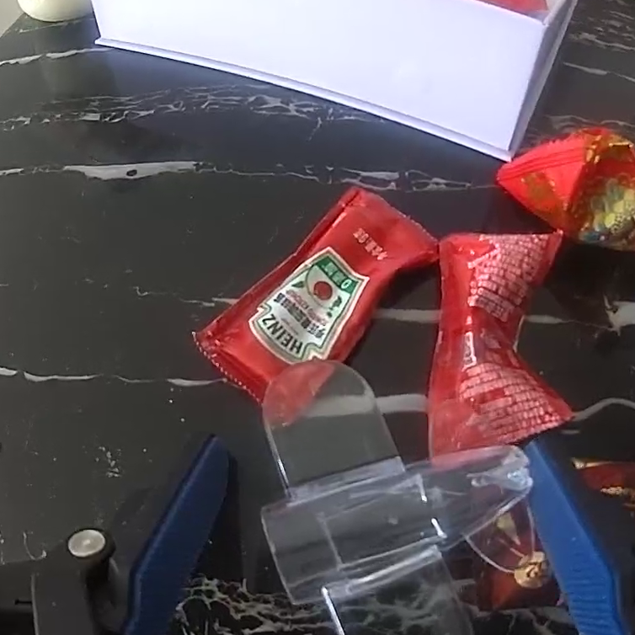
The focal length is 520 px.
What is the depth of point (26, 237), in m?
0.157
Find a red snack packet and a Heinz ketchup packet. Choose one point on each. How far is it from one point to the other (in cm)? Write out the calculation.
Red snack packet: at (489, 347), depth ≈ 13.2 cm
Heinz ketchup packet: at (314, 296), depth ≈ 14.1 cm
Offset in the image plane ≈ 4.8 cm
Depth offset = 14.1 − 13.2 = 0.9 cm
Total distance = √(offset in the image plane² + depth offset²) = √(4.8² + 0.9²) = 4.9 cm
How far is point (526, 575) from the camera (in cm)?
10.8
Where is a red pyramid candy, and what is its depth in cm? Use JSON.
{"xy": [594, 191], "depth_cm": 14.6}
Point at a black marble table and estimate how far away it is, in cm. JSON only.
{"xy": [57, 280], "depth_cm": 14.8}
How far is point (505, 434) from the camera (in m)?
0.118
